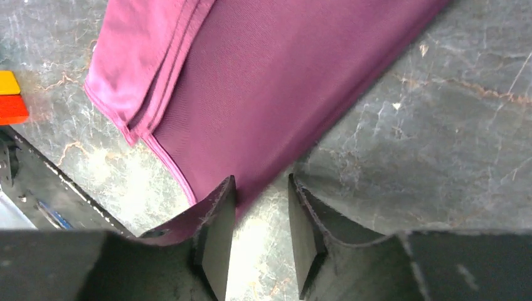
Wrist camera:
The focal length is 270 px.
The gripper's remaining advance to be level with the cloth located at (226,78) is 50 millimeters.
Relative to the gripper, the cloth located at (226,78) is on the left.
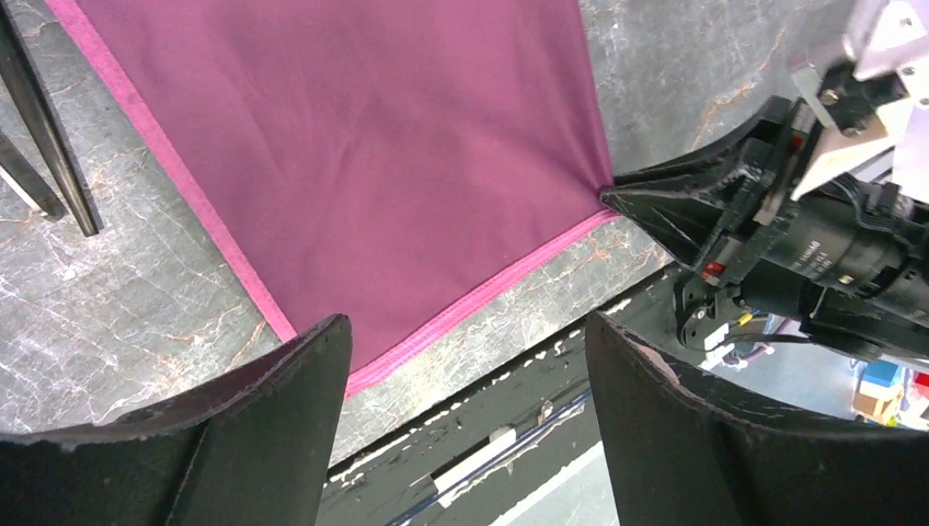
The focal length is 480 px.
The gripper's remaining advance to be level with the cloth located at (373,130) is 135 millimeters.
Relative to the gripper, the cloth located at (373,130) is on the left.
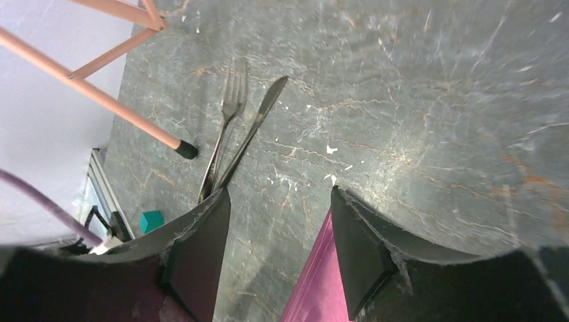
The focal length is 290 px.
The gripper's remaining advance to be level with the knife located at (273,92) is 157 millimeters.
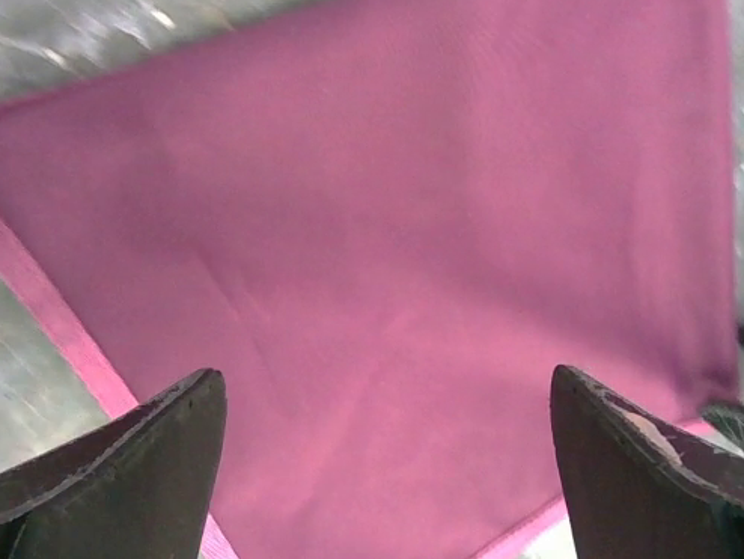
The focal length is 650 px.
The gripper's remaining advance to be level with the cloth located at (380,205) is 74 millimeters.
